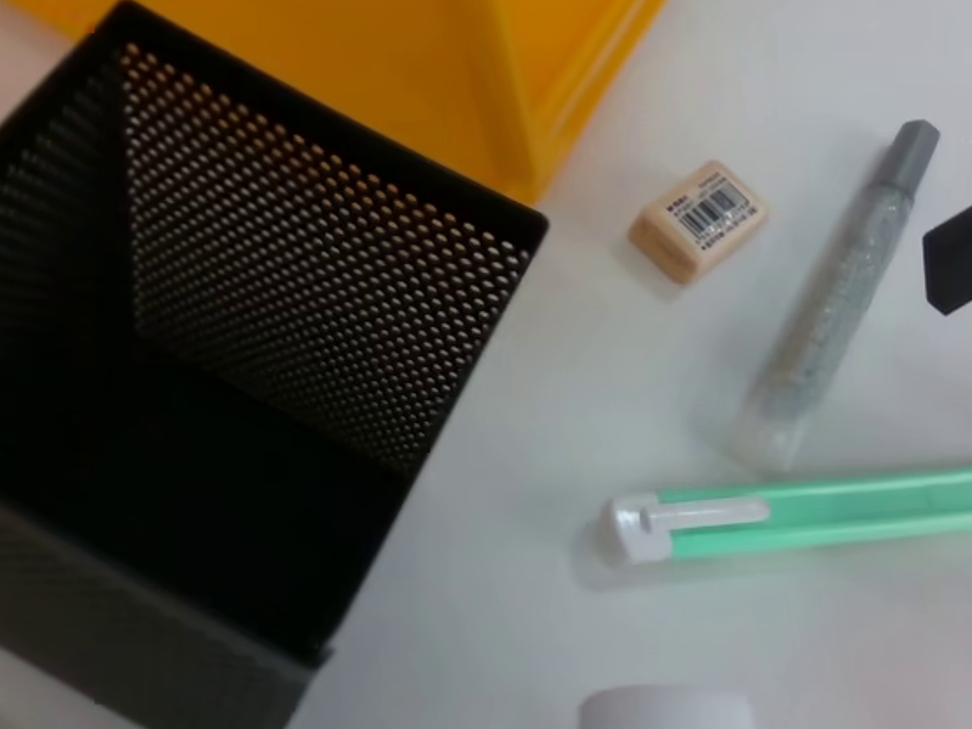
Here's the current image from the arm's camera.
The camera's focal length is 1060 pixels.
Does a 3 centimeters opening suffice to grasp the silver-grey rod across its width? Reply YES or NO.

YES.

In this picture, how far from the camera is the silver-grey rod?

29 centimeters.

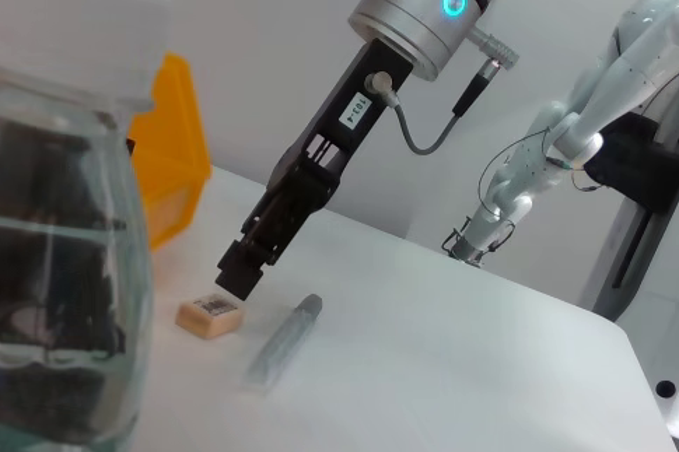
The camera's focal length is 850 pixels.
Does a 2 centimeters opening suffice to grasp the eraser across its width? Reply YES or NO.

NO.

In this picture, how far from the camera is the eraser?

44 centimeters.

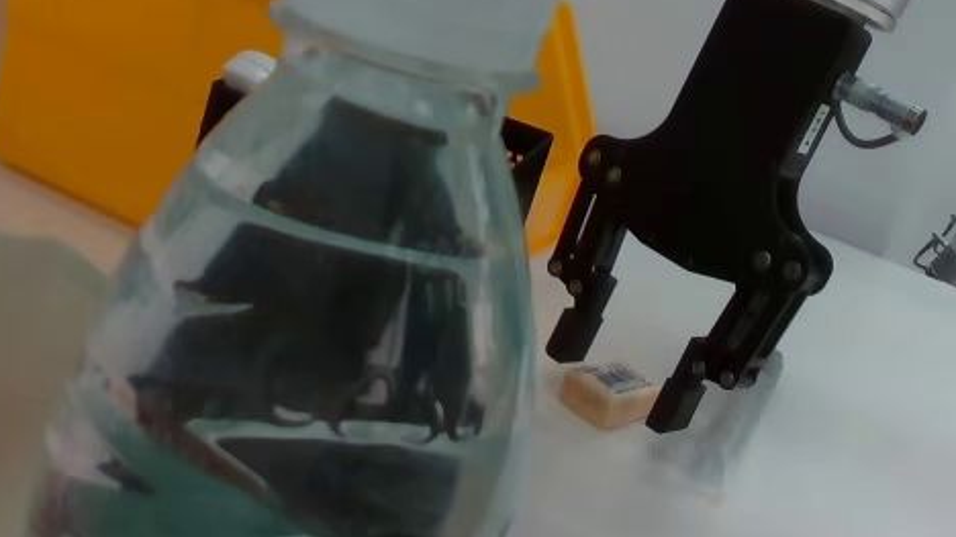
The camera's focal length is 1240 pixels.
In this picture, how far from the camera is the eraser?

44 centimeters.

